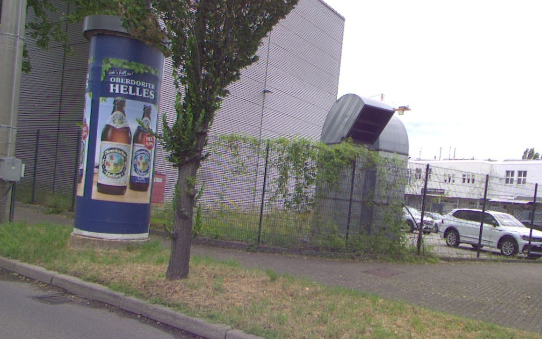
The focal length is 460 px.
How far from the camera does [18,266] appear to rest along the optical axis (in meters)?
7.74

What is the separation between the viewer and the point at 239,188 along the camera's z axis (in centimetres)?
2307

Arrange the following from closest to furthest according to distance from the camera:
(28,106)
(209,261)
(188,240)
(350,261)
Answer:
1. (188,240)
2. (209,261)
3. (350,261)
4. (28,106)

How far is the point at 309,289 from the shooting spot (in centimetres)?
703

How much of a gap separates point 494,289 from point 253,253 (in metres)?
5.57

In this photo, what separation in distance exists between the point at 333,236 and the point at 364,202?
4.07ft

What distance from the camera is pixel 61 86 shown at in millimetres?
22214

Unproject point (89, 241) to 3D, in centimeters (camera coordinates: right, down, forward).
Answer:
(-332, 129, 887)

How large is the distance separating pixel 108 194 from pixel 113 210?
12.1 inches

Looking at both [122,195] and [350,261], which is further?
[350,261]

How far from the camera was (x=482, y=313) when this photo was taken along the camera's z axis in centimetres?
689

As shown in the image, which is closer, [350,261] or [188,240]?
[188,240]

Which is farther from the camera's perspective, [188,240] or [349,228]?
[349,228]

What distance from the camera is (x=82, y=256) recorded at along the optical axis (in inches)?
317

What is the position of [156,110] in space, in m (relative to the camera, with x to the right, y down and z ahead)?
(-2.21, -1.10, 9.53)

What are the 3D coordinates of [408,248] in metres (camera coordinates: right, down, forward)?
(3.99, 2.18, 12.84)

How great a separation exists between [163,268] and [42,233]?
421 cm

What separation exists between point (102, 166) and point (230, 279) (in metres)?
3.48

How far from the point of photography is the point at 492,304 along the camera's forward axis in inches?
300

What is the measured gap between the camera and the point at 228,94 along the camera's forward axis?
7144mm

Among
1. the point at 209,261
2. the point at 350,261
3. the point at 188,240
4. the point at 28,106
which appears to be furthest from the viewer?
the point at 28,106

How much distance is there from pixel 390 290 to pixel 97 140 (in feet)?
19.7

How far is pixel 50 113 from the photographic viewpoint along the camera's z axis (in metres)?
22.6
